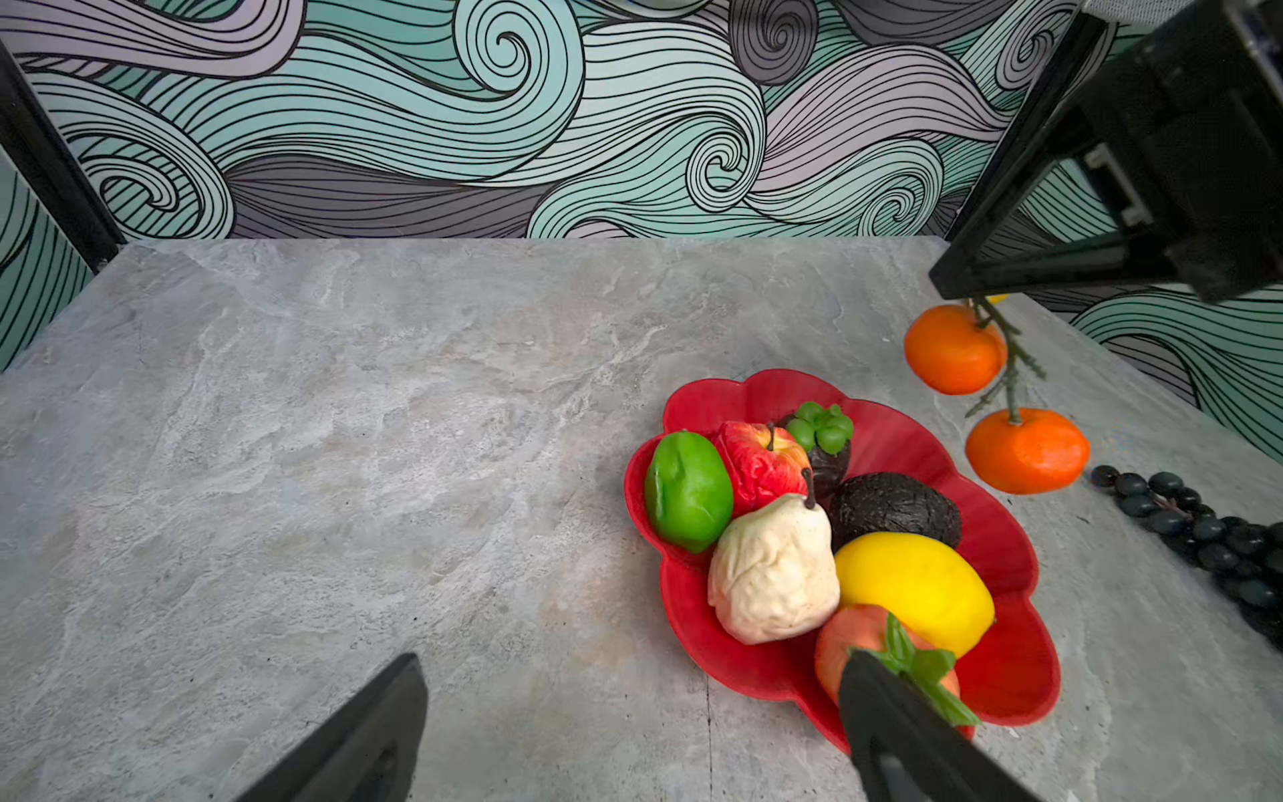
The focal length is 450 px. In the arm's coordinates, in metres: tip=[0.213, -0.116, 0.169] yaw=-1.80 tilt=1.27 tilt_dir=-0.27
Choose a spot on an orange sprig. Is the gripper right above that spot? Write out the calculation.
Orange sprig: pixel (954, 351)
Going straight down, the gripper lands: below the image
Error right in the image ≈ 0.151 m
Error up in the image ≈ 0.132 m
Image right, in the arm's axes = (cos(yaw), sin(yaw)) = (cos(-1.80), sin(-1.80)) = (-0.227, -0.974)
Image up, in the arm's axes = (-sin(yaw), cos(yaw)) = (0.974, -0.227)
Move = error right · image right + error up · image up = 0.151 · (-0.227, -0.974) + 0.132 · (0.974, -0.227) = (0.094, -0.177) m
New position = tip + move = (0.213, -0.116) + (0.094, -0.177) = (0.307, -0.293) m
Distance to move = √(0.094² + (-0.177)²) = 0.200 m
Lined up (within 0.02 m)? 0.200 ≥ 0.02, so no
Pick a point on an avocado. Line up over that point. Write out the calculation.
Avocado: pixel (896, 506)
Going straight down, the gripper lands: below the image
Error right in the image ≈ 0.186 m
Error up in the image ≈ 0.133 m
Image right, in the arm's axes = (cos(yaw), sin(yaw)) = (cos(-1.80), sin(-1.80)) = (-0.227, -0.974)
Image up, in the arm's axes = (-sin(yaw), cos(yaw)) = (0.974, -0.227)
Move = error right · image right + error up · image up = 0.186 · (-0.227, -0.974) + 0.133 · (0.974, -0.227) = (0.087, -0.211) m
New position = tip + move = (0.213, -0.116) + (0.087, -0.211) = (0.300, -0.327) m
Distance to move = √(0.087² + (-0.211)²) = 0.228 m
Lined up before the move (within 0.02 m)? 0.228 ≥ 0.02, so no
